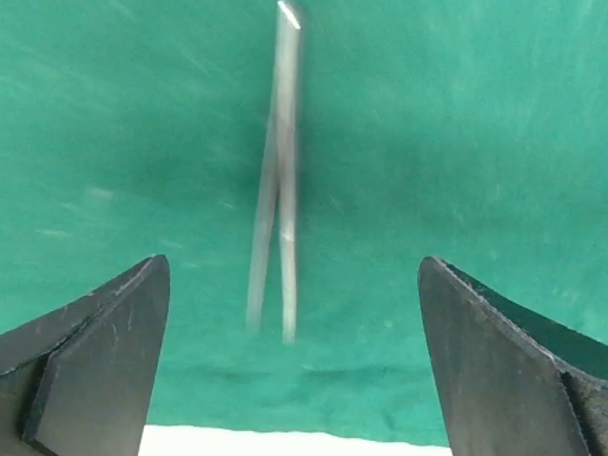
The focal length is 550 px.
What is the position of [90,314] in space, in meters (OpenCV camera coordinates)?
(-0.040, 0.016, 0.101)

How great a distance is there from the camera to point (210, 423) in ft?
0.84

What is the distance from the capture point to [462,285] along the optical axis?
119mm

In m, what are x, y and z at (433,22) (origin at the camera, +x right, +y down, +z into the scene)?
(0.041, -0.066, 0.172)

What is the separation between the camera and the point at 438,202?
0.656 feet

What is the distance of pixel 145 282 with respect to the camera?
0.13 m

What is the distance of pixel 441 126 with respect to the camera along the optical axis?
0.19 metres

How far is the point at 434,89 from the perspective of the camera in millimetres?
181

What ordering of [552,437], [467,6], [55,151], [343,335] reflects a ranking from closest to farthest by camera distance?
[552,437] < [467,6] < [55,151] < [343,335]

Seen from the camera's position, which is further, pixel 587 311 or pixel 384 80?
pixel 587 311

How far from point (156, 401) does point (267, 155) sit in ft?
0.43

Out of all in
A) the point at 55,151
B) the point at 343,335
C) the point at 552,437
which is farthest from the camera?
the point at 343,335

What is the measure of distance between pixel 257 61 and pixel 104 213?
8.5cm

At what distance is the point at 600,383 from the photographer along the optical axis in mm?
65

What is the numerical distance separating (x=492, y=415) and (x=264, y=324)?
141mm

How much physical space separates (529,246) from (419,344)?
2.37 inches

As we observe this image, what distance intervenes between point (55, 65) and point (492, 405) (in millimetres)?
172

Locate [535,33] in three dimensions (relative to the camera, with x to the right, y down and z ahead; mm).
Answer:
(74, -62, 171)

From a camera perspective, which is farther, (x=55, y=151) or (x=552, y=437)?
(x=55, y=151)

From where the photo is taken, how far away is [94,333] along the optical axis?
3.77 inches

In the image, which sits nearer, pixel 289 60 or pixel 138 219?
pixel 289 60

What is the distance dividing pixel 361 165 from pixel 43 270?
13.8cm

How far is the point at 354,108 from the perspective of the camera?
0.610ft
